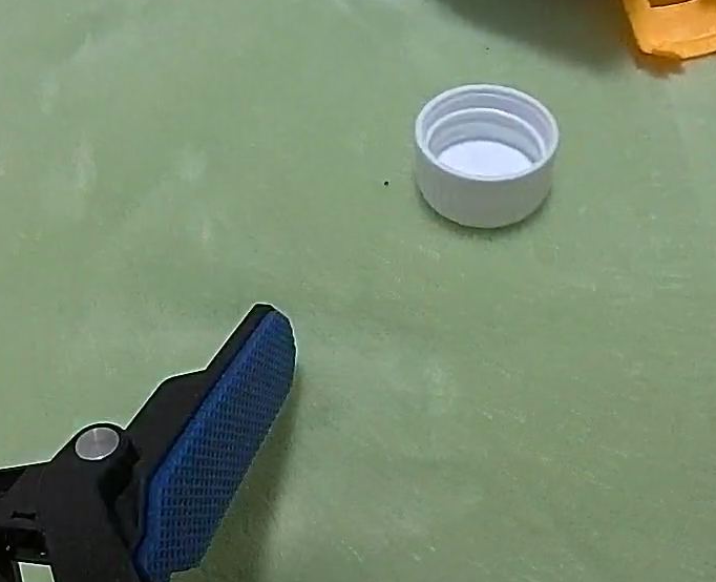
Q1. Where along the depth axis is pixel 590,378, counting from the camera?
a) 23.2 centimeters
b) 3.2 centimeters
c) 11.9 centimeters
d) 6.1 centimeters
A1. c)

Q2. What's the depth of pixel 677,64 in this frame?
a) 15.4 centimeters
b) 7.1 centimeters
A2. a)

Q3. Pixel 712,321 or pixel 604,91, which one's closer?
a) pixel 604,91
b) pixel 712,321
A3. b)

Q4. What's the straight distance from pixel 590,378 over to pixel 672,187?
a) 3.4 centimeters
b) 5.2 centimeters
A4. b)

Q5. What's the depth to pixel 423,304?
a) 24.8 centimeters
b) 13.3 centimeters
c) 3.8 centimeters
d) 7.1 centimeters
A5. b)

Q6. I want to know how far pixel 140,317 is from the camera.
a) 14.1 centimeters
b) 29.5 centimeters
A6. a)

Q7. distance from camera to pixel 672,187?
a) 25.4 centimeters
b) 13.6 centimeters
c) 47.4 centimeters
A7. b)

